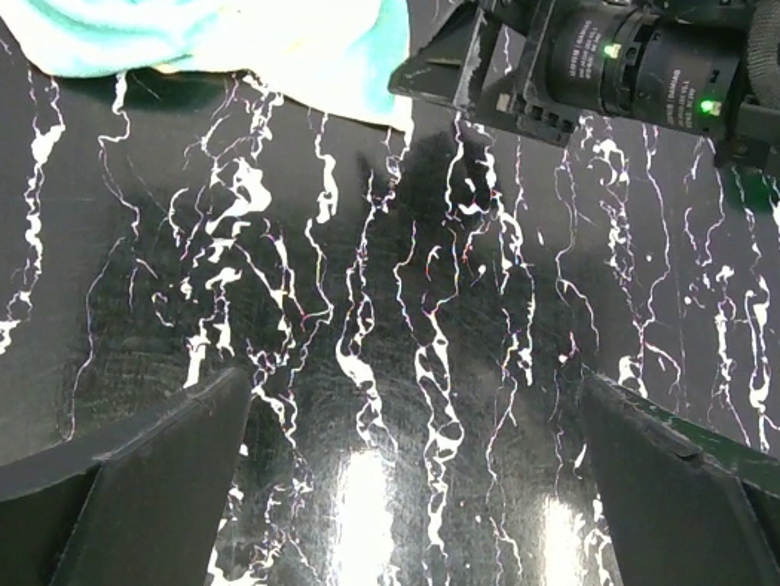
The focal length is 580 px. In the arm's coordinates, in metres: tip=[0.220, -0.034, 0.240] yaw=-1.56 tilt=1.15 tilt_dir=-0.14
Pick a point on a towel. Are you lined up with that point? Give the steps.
Towel: at (308, 17)
Going straight down, the gripper lands at: (301, 431)
Error right in the image ≈ -0.016 m
Error up in the image ≈ 0.283 m
Image right, in the arm's axes = (cos(yaw), sin(yaw)) = (cos(-1.56), sin(-1.56)) = (0.011, -1.000)
Image up, in the arm's axes = (-sin(yaw), cos(yaw)) = (1.000, 0.011)
Move = error right * image right + error up * image up = -0.016 * (0.011, -1.000) + 0.283 * (1.000, 0.011) = (0.283, 0.019) m
Goal = tip + move = (0.220, -0.034) + (0.283, 0.019) = (0.503, -0.015) m
Distance to move = sqrt(0.283^2 + 0.019^2) = 0.284 m
Lined up (within 0.02 m)? 0.284 >= 0.02, so no
